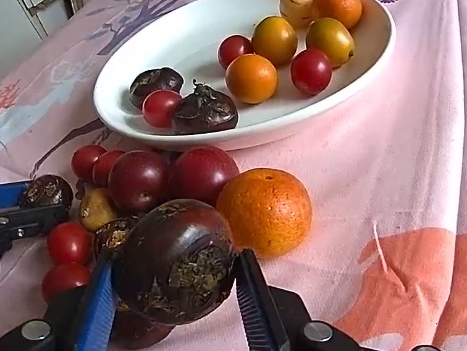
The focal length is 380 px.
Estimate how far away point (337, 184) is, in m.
0.20
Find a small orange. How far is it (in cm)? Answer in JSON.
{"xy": [338, 2], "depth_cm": 27.4}
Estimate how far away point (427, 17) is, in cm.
28.4
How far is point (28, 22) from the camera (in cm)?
148.3
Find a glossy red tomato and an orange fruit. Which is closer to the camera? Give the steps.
Glossy red tomato: pixel (68, 242), depth ≈ 21.4 cm
Orange fruit: pixel (267, 206), depth ≈ 16.4 cm
Compare the depths: 16.4 < 21.4
Answer: orange fruit
